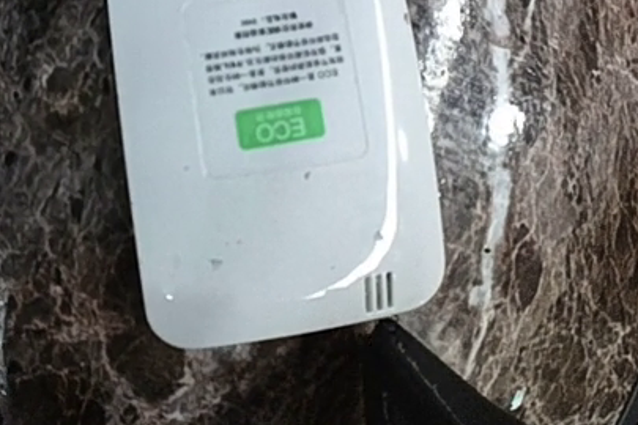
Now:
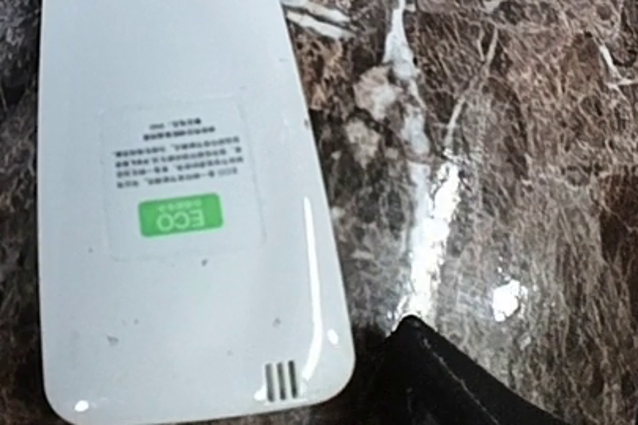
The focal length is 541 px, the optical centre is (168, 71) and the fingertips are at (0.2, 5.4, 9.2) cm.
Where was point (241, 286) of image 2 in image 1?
[343, 198]
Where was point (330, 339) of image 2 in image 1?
[424, 247]
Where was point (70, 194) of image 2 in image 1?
[158, 104]
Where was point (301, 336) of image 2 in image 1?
[399, 246]
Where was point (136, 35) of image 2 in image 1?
out of view
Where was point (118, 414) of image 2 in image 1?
[224, 335]
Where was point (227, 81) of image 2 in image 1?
out of view
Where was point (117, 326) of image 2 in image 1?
[219, 248]
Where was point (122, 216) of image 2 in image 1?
[217, 128]
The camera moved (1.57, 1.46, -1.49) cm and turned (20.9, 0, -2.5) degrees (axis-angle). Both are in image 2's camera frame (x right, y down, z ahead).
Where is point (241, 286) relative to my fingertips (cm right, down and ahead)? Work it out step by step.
Same point in image 1: (343, 198)
Lens distortion: large, but it mostly cancels out here
With the camera's turn undone = (343, 198) rotated by (-20.9, 0, 2.5) degrees = (363, 447)
Disparity in y = 447 − 286 = 161 px
Pixels from centre = 447 − 71 = 376 px
Depth = (focal length × move down − pixels from centre × move ahead) ÷ disparity = (541 × 1.46 − 376 × (-1.49)) ÷ 161 = (789.86 − (-560.24)) ÷ 161 = 1350.1 ÷ 161 = 8.4 cm
Right of the camera ≈ 1.2 cm
Down from the camera ≈ 3.5 cm
Offset = (right, down, depth) − fingertips = (1.2, 3.5, 8.4) − (0.2, 5.4, 9.2) = (1.0, -1.9, -0.8) cm
If I closed now, would that point be between the fingertips? no
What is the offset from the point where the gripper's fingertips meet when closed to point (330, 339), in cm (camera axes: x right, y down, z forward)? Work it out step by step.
Same point in image 1: (424, 247)
Lens distortion: large, but it mostly cancels out here
With the camera's turn undone = (424, 247) rotated by (-20.9, 0, 2.5) degrees = (468, 523)
Disparity in y = 523 − 339 = 184 px
Pixels from centre = 523 − 71 = 452 px
Depth = (focal length × move down − pixels from centre × move ahead) ÷ disparity = (541 × 1.46 − 452 × (-1.49)) ÷ 184 = (789.86 − (-673.48)) ÷ 184 = 1463.34 ÷ 184 = 8.0 cm
Right of the camera ≈ 2.7 cm
Down from the camera ≈ 4.4 cm
Offset = (right, down, depth) − fingertips = (2.7, 4.4, 8.0) − (0.2, 5.4, 9.2) = (2.5, -1.0, -1.2) cm
If I closed now, would that point be between the fingertips? maybe
